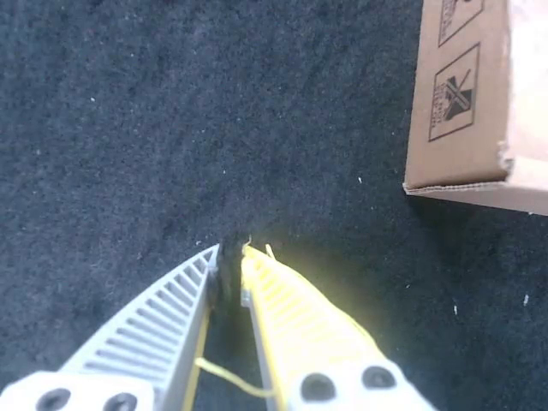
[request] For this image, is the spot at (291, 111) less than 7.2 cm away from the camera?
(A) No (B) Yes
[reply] A
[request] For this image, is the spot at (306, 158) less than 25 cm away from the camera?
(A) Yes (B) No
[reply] A
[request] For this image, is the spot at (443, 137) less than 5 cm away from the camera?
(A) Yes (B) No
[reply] B
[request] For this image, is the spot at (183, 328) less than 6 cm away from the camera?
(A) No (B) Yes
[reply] A
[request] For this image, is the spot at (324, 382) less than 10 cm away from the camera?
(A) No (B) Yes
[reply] B
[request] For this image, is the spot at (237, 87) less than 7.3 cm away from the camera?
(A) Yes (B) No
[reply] B
